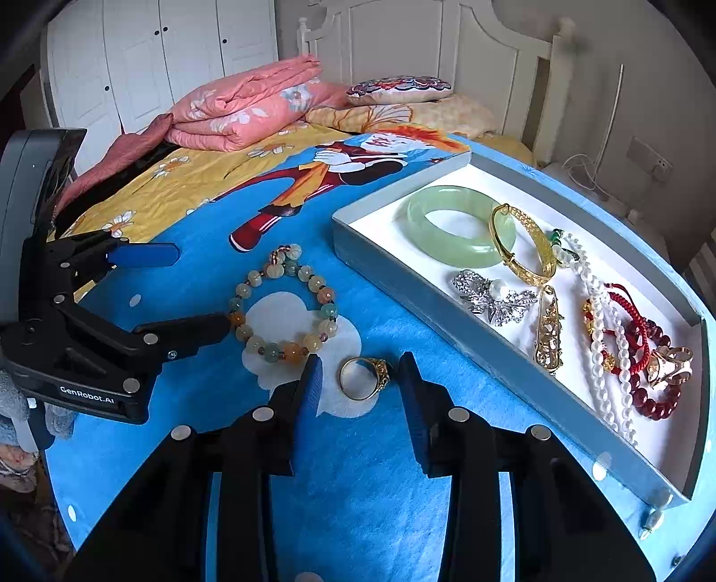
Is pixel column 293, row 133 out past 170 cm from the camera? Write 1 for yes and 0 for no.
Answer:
0
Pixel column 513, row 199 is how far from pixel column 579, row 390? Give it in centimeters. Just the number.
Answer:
17.4
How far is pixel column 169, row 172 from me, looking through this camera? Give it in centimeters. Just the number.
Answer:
72.4
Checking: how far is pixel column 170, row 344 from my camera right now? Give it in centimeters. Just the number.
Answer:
10.3
